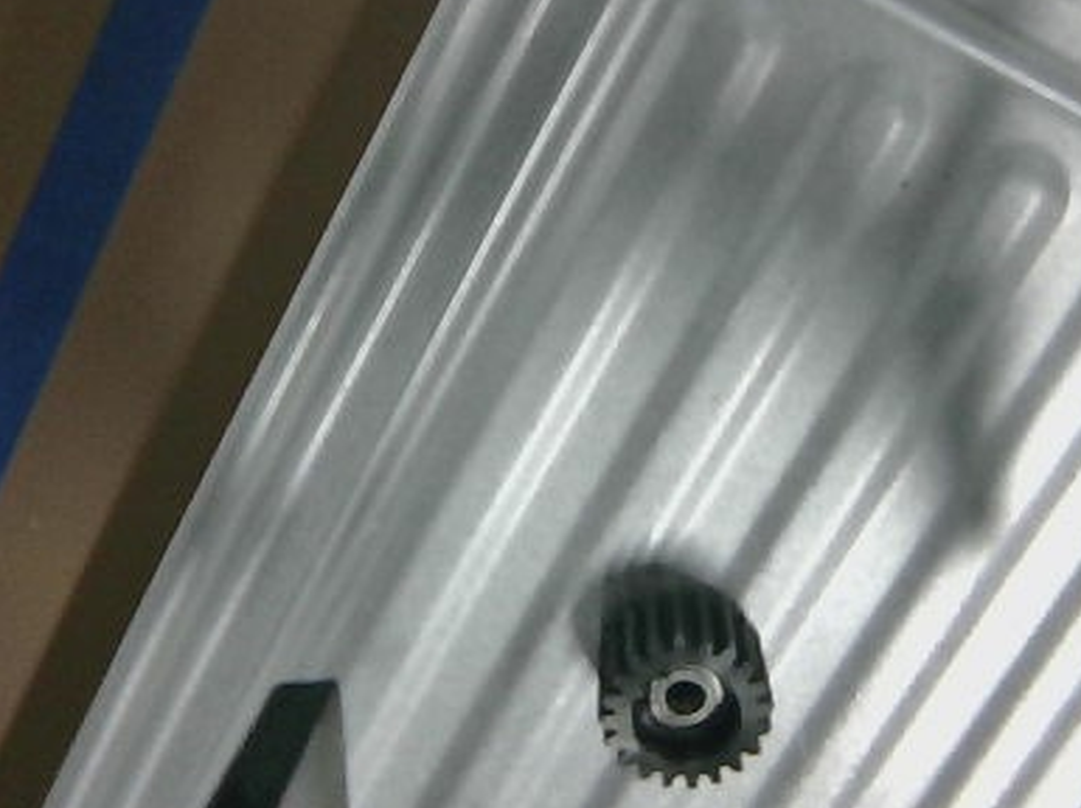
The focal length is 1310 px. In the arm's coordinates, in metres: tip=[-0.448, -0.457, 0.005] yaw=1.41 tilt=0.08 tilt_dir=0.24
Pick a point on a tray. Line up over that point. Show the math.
Tray: pixel (650, 122)
Going straight down, the gripper lands at: (725, 705)
Gap right in the picture ≈ -0.008 m
Gap up in the picture ≈ 0.072 m
Picture right, in the arm's axes = (cos(yaw), sin(yaw)) = (cos(1.41), sin(1.41)) = (0.160, 0.987)
Picture up, in the arm's axes = (-sin(yaw), cos(yaw)) = (-0.987, 0.160)
Move = gap right × picture right + gap up × picture up = -0.008 × (0.160, 0.987) + 0.072 × (-0.987, 0.160) = (-0.072, 0.004) m
New position = tip + move = (-0.448, -0.457) + (-0.072, 0.004) = (-0.520, -0.453) m
Distance to move = √((-0.072)² + 0.004²) = 0.072 m
Lined up to begin with (within 0.02 m)? 0.072 ≥ 0.02, so no
